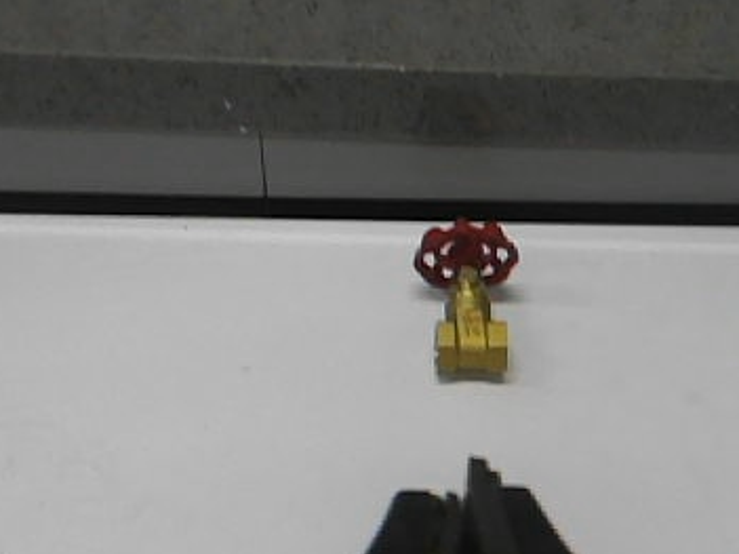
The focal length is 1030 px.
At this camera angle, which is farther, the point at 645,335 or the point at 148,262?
the point at 148,262

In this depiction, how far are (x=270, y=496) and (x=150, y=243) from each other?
0.19 meters

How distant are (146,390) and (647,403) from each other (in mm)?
233

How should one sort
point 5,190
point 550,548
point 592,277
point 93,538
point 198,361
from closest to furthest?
1. point 550,548
2. point 93,538
3. point 198,361
4. point 592,277
5. point 5,190

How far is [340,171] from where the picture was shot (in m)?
0.57

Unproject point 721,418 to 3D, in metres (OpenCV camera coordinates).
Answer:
(0.164, 0.066, 0.468)

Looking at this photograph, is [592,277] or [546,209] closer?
[592,277]

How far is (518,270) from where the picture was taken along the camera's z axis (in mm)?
553

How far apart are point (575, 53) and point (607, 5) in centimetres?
6.4

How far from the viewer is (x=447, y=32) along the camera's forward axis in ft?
1.80

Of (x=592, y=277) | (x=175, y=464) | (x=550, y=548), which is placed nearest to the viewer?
(x=550, y=548)

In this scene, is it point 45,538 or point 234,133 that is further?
point 234,133

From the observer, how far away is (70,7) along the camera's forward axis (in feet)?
1.83

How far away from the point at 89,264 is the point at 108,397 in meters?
0.10

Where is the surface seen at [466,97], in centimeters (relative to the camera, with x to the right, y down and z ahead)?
(5.0, -9.2, 53.3)

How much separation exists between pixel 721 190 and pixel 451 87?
0.563ft

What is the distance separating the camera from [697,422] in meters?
0.47

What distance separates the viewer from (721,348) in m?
0.50

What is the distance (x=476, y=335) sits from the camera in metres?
0.48

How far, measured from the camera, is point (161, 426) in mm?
466

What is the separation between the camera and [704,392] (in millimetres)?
481

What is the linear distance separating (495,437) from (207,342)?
0.15 meters

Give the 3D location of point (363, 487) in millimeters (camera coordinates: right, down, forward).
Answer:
(-3, 90, 438)
